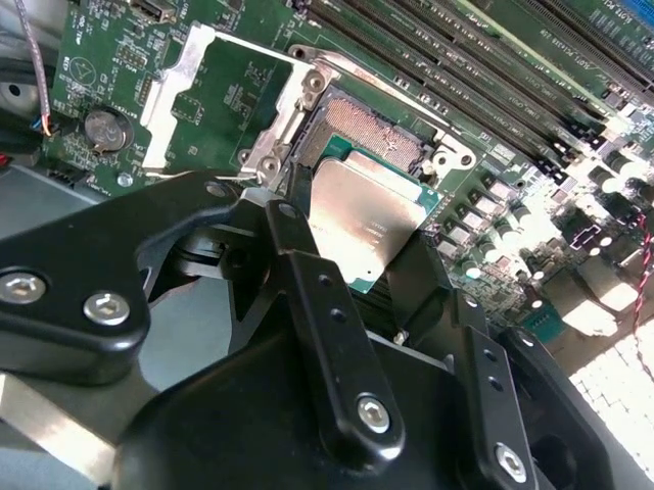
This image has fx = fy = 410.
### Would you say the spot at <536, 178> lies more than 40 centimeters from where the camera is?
Nope.

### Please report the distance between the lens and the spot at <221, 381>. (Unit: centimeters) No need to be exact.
6 centimeters.

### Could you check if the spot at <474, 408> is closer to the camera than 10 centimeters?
Yep.

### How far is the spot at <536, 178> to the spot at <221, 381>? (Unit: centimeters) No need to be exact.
19 centimeters.

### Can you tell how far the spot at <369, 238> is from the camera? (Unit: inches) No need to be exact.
6 inches.

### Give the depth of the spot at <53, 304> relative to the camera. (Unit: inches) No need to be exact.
2 inches.

